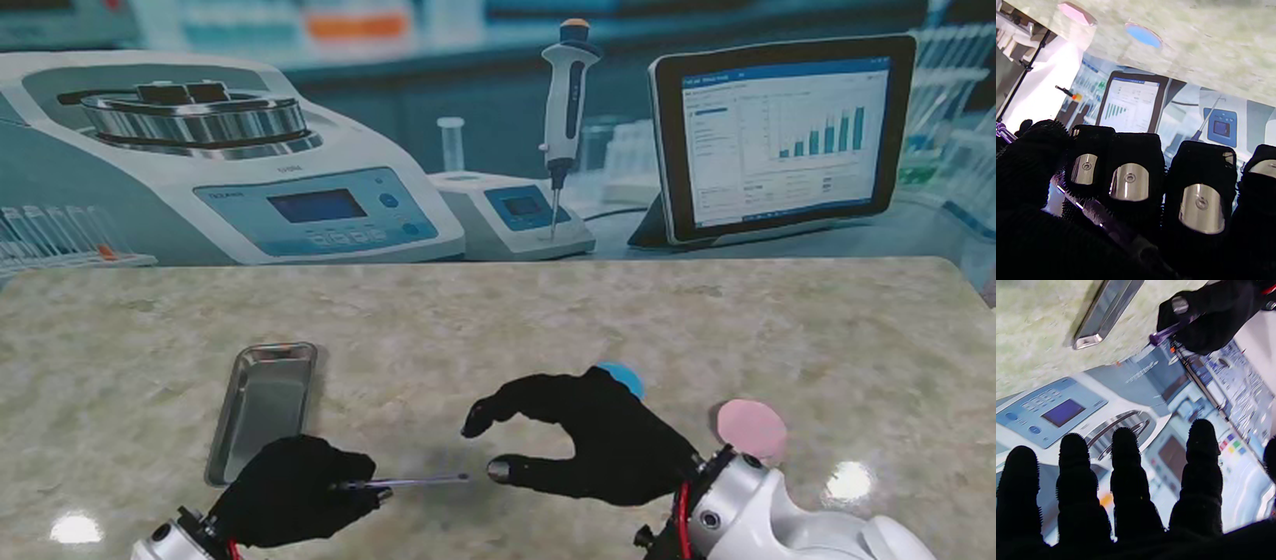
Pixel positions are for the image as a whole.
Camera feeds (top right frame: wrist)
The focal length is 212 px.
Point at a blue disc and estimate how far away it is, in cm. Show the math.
Position in the image: (1142, 34)
Opposite edges: (1124, 25), (1162, 44)
Span in the image = sqrt((1162 - 1124)**2 + (44 - 25)**2) = 42 px
Real span ~ 8.8 cm
Distance from the camera = focal length * real span / span in the image = 212 * 8.8 / 42 = 44.4 cm
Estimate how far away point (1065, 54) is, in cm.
126.4
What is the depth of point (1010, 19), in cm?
174.4
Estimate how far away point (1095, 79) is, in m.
1.11
